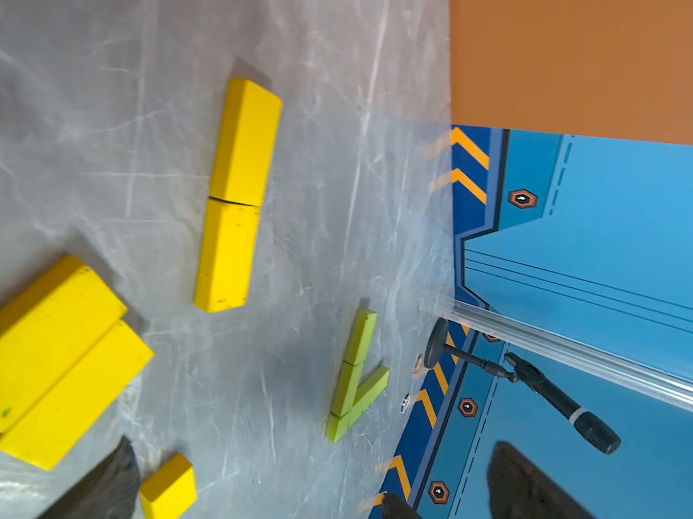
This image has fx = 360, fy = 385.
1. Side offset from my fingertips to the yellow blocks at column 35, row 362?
107 millimetres left, approximately.
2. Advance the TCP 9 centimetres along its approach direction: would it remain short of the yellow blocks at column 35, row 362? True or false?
false
